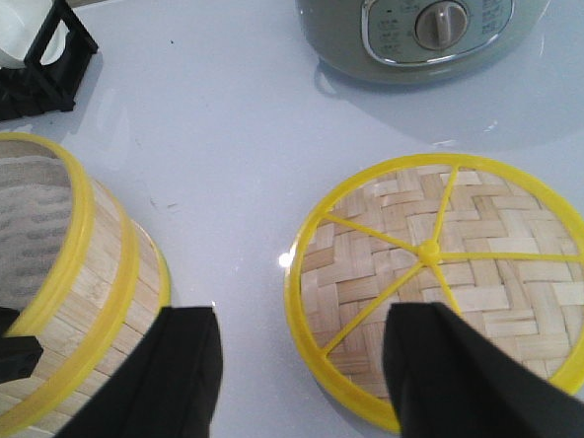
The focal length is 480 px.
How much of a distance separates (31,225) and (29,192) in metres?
0.04

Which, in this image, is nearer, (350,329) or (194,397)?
(194,397)

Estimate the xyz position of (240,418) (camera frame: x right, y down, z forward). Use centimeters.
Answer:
(-3.7, 14.2, 35.2)

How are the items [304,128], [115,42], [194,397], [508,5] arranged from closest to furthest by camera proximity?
[194,397], [508,5], [304,128], [115,42]

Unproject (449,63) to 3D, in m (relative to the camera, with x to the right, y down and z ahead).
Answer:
(0.138, -0.136, 0.426)

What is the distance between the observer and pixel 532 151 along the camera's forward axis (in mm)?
411

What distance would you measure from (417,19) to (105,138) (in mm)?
364

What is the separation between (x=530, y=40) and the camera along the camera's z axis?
0.48 meters

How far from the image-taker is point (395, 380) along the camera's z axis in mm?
100

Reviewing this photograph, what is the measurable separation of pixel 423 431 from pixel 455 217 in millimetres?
293

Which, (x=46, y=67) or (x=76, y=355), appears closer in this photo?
(x=76, y=355)

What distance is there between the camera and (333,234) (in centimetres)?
38.5

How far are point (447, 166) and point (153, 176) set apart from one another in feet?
0.96

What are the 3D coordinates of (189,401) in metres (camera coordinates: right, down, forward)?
(-0.017, 0.030, 0.080)

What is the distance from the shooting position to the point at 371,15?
396 mm

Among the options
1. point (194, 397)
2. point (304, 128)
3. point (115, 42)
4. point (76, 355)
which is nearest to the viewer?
point (194, 397)

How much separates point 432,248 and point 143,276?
0.22 metres

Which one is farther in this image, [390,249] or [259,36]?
[259,36]

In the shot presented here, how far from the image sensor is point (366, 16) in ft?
1.31

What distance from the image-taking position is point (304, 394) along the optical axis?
13.78 inches

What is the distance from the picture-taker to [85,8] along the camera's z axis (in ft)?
2.40

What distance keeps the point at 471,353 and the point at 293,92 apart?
1.537ft

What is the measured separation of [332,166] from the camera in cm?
45.5
